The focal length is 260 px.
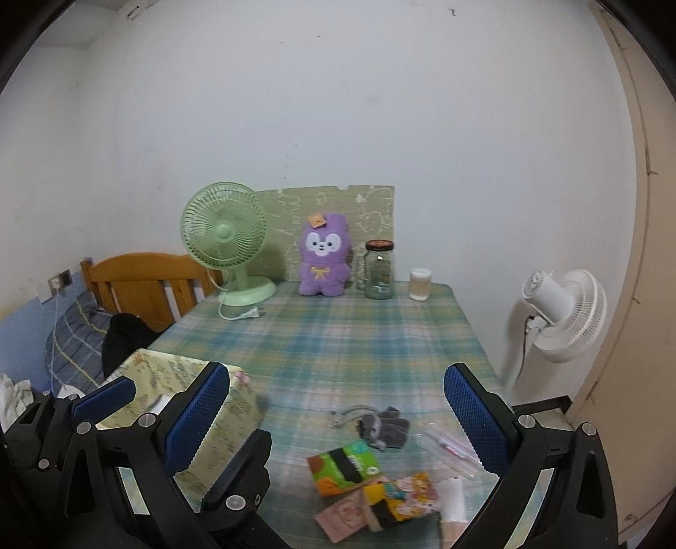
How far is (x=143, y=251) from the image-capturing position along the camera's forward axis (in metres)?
0.830

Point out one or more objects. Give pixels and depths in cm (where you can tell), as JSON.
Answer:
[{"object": "grey knitted glove", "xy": [382, 426], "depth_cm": 27.3}, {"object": "green desk fan", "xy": [225, 241], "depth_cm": 55.1}, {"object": "green-and-orange soft packet", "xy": [344, 466], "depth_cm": 23.8}, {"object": "green plaid-clothed table", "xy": [338, 338], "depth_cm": 51.3}, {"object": "clear plastic sleeve", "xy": [450, 449]}, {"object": "pink flat pouch", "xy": [342, 515]}]

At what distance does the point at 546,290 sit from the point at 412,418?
1.695ft

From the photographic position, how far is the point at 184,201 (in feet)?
2.409

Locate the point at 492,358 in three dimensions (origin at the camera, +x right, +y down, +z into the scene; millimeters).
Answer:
(585, 254, 828)

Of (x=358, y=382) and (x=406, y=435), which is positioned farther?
(x=358, y=382)

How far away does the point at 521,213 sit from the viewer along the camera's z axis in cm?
61.7

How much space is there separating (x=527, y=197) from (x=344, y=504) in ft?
2.805

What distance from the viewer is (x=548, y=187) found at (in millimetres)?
563

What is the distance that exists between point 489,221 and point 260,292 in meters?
0.690

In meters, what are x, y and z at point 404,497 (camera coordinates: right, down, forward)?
(0.067, 0.204, 0.190)

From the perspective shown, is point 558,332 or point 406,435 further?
point 558,332

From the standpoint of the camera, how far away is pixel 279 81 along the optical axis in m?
0.556

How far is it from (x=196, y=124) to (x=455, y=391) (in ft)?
3.047

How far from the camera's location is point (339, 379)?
1.326 ft

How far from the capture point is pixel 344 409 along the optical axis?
34.5cm

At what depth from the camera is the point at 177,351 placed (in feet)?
1.549

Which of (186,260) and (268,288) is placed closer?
(268,288)
